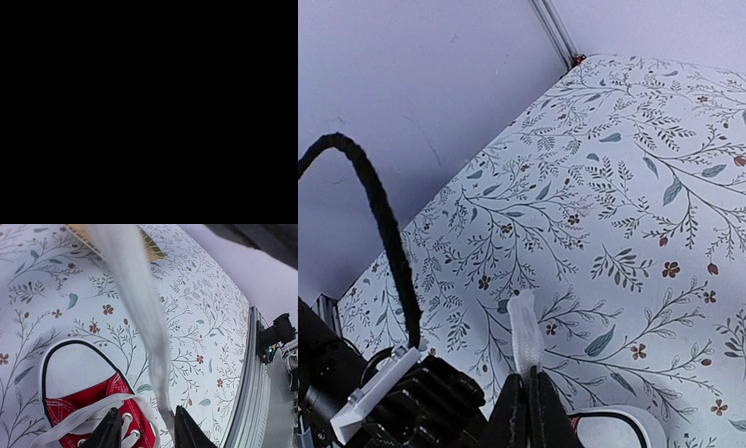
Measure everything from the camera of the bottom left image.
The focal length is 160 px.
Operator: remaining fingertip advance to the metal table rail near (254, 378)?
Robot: 19.4 centimetres
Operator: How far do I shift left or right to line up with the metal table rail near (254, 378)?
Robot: 27.4 centimetres right
